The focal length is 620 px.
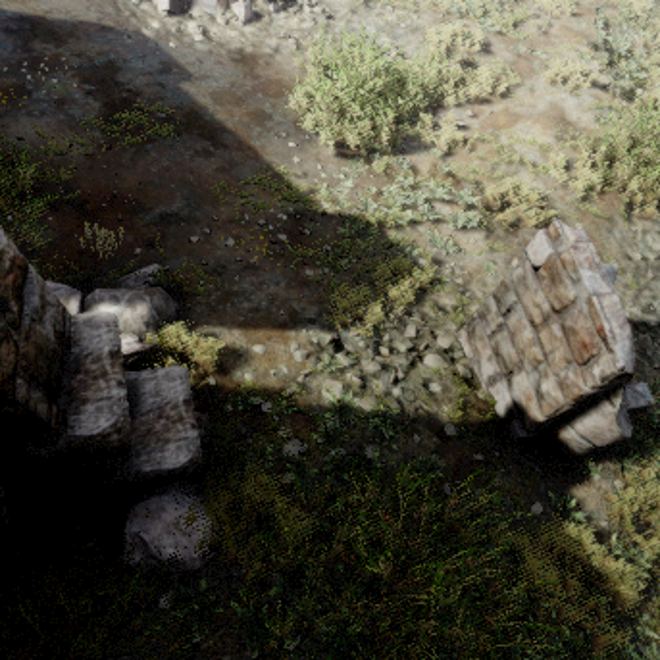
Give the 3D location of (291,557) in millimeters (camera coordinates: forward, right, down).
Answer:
(4487, -253, 1567)

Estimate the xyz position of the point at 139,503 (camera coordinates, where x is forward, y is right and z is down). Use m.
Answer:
(4.56, -1.33, 1.20)

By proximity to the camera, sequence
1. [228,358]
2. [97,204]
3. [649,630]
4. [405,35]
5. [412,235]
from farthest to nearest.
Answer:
[405,35] → [412,235] → [97,204] → [228,358] → [649,630]

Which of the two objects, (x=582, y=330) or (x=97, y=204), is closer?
(x=582, y=330)

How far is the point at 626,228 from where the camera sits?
308 inches

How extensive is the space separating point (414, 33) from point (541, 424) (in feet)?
25.9

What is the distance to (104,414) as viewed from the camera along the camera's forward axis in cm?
367

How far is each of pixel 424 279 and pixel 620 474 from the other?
2841mm

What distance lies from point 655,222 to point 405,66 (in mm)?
4264

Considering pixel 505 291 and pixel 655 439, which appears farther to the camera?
pixel 655 439

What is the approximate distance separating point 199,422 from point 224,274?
6.68 ft

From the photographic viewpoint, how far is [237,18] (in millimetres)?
9646

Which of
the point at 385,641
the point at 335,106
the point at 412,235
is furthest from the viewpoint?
the point at 335,106

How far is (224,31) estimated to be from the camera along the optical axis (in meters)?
9.36

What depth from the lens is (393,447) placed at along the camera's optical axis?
543 cm

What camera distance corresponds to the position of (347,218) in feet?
24.5

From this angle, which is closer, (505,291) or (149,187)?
(505,291)

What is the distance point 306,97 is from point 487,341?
4.54m

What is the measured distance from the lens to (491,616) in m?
4.67

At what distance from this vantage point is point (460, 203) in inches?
313

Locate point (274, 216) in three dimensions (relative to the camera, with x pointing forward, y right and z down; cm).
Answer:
(726, -64, -137)

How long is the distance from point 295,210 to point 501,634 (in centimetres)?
495

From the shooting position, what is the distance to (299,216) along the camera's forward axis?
23.7 ft
